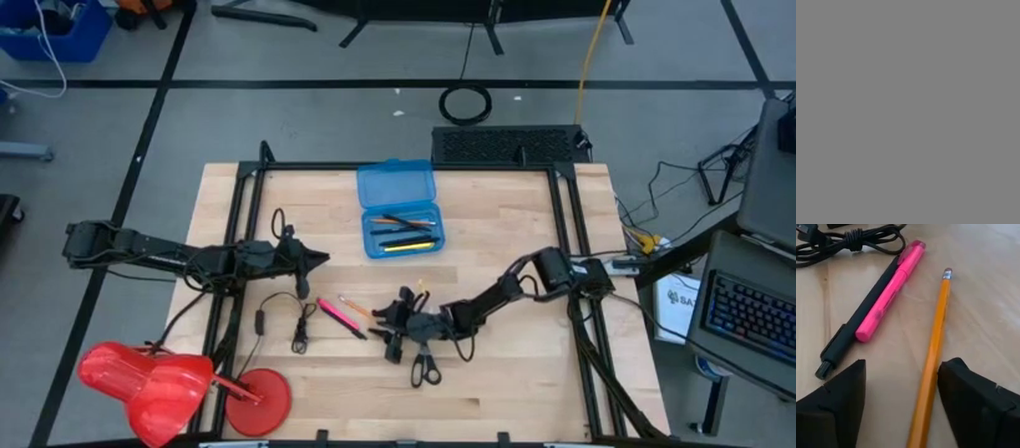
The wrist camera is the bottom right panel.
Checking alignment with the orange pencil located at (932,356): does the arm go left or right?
right
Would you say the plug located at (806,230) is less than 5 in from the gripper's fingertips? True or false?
false
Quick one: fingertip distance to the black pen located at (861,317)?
4.5 cm
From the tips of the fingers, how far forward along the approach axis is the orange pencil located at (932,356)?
0.6 cm
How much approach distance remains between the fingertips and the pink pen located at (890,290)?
6.0 cm
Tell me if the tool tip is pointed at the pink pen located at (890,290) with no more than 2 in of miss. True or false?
true
